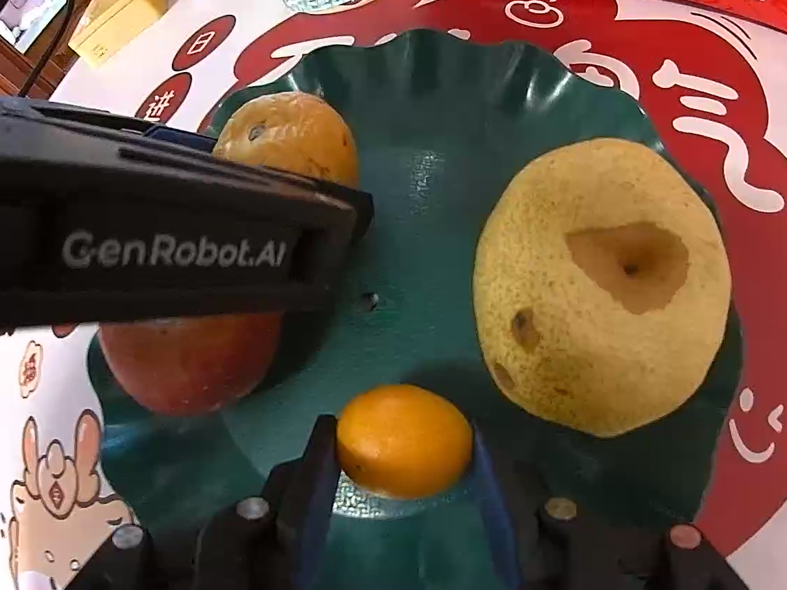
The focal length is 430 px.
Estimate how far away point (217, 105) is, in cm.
21.5
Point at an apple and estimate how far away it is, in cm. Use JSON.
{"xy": [179, 365], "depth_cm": 10.6}
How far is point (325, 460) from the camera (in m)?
0.098
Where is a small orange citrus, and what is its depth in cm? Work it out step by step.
Position in the image: (404, 444)
Edges: (337, 441), (471, 441)
Size in the image = 471 − 337 = 134 px
Real size ≈ 3.5 cm
Depth = focal length × real size ÷ size in the image = 430 × 3.5 ÷ 134 = 11.2 cm
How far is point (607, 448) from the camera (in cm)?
11.0
